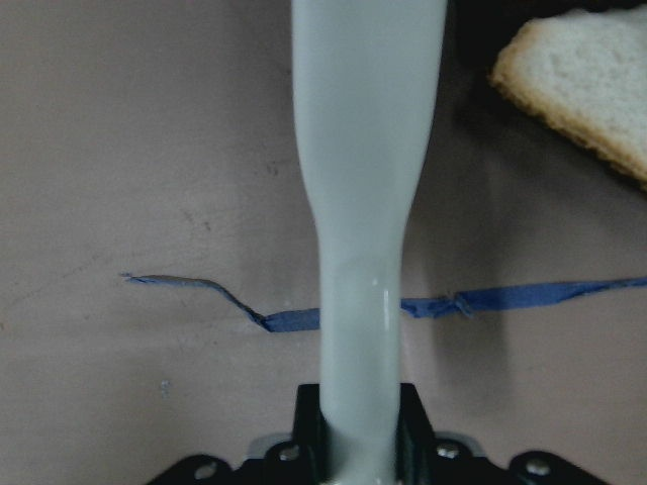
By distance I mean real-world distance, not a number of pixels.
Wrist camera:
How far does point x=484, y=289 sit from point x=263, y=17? 13.5 cm
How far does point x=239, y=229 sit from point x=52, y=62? 10.3 cm
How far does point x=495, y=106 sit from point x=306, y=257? 9.3 cm
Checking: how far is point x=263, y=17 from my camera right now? 17.2 cm
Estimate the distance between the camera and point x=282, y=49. 17.4 cm
